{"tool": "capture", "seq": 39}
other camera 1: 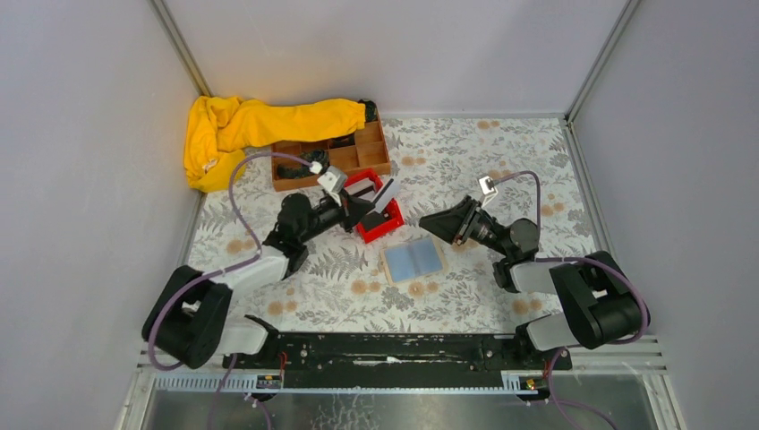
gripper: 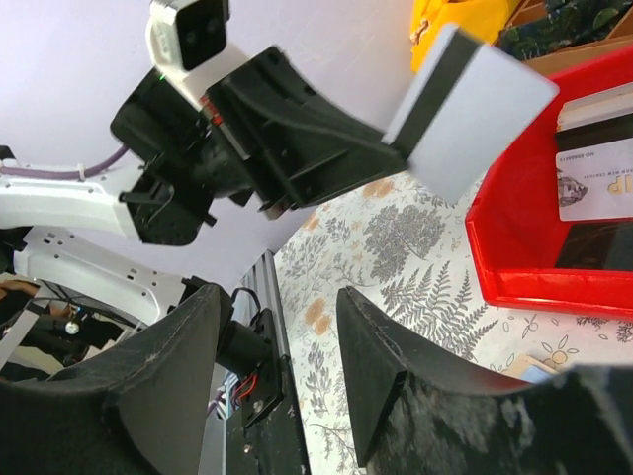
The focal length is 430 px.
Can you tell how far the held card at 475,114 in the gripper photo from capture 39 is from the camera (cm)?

20.0 cm.

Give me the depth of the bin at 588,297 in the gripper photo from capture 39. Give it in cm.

26.5 cm.

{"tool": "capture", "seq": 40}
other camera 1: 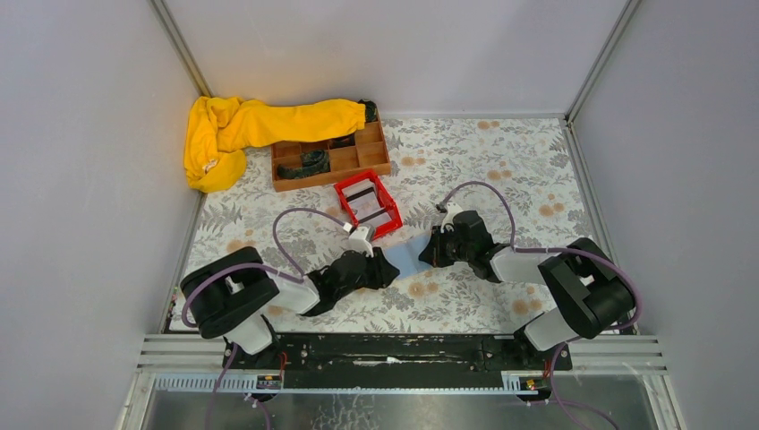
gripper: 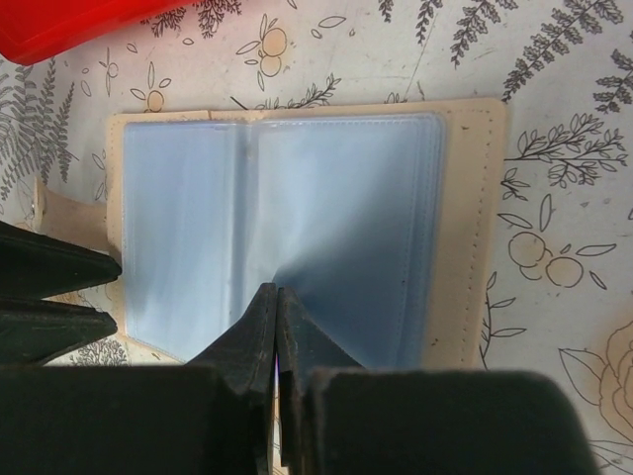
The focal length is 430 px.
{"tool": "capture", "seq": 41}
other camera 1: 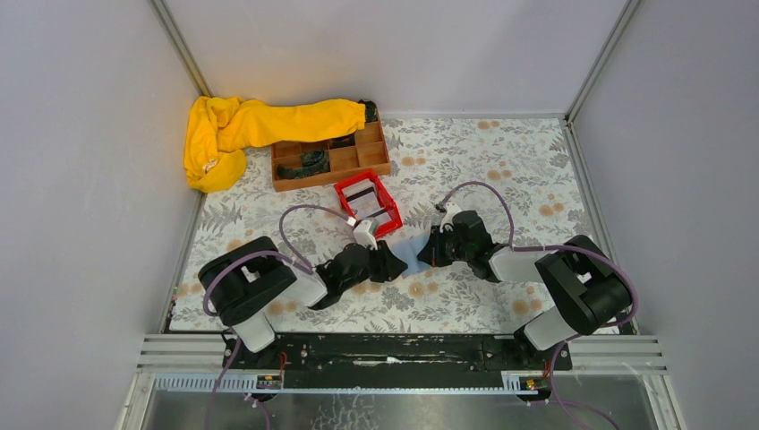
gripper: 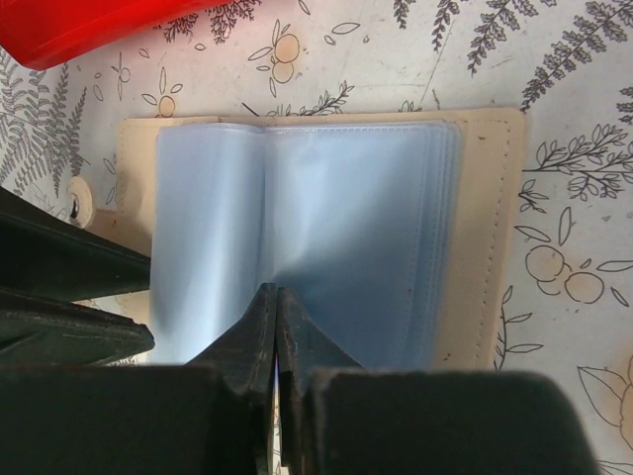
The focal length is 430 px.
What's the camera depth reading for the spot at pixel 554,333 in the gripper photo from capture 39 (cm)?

30.6 cm.

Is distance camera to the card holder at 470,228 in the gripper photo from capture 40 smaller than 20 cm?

Yep.

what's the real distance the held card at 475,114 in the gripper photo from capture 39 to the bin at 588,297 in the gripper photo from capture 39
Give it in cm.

14.3 cm.

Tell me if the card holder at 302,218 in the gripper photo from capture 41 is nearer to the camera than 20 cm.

Yep.

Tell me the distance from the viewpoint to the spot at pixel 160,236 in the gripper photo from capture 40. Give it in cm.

17.8 cm.

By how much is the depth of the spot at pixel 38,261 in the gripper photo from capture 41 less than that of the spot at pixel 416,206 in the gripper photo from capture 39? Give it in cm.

38.1 cm.

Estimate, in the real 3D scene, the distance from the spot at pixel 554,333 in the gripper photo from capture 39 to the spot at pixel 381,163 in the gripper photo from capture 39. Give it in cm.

17.6 cm.

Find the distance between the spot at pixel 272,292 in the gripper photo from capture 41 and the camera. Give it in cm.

13.3 cm.

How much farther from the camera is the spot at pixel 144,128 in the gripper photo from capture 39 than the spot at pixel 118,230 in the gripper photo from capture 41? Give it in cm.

13.1 cm.

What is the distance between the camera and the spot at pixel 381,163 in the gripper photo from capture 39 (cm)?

24.9 cm.

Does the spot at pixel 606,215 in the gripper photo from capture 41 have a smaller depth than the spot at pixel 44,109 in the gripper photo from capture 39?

Yep.

